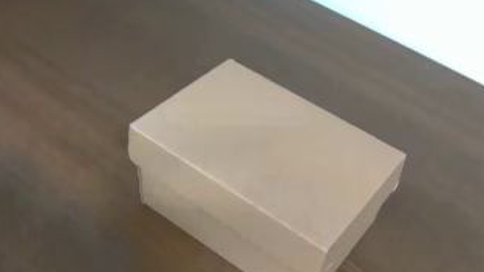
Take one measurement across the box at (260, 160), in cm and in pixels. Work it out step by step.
Physical span ≈ 16.2 cm
Edges: (203, 243), (302, 100)
Span in pixels = √((302 - 203)² + (243 - 100)²) = 174 px
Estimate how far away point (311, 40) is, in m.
0.717
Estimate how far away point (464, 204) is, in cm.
54.9
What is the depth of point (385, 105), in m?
0.644
